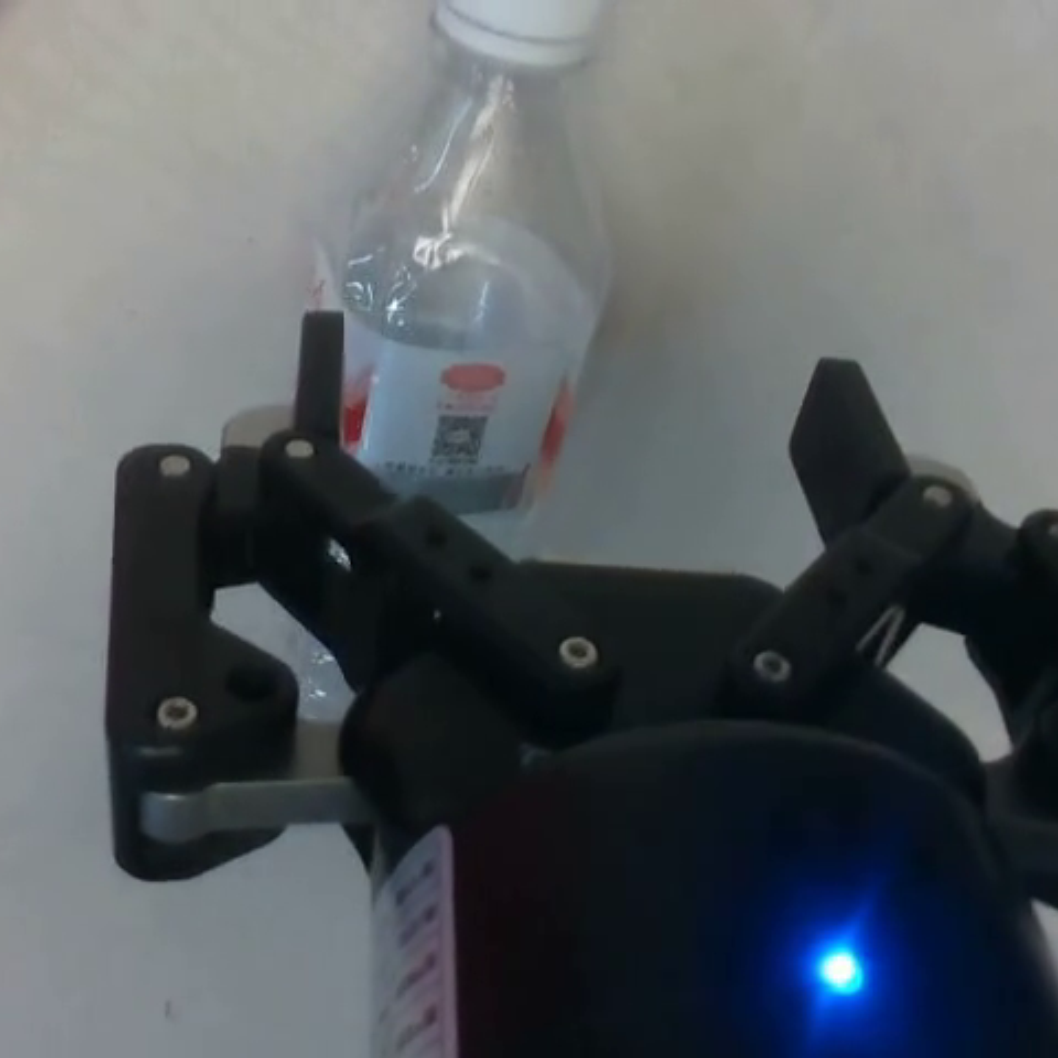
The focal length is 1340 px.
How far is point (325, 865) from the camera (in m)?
0.513
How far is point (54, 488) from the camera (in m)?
0.381
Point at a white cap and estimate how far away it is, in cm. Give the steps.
Location: (514, 31)
Opposite edges: (446, 33), (594, 33)
Span in the image = 594 - 446 = 148 px
Physical span ~ 2.8 cm
Distance = focal length * physical span / span in the image = 1340 * 2.8 / 148 = 25.4 cm
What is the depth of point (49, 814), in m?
0.483
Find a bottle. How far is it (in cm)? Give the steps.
Location: (466, 265)
Opposite edges: (344, 215), (606, 293)
Span in the image = sqrt((606 - 344)**2 + (293 - 215)**2) = 273 px
Physical span ~ 5.9 cm
Distance = focal length * physical span / span in the image = 1340 * 5.9 / 273 = 29.0 cm
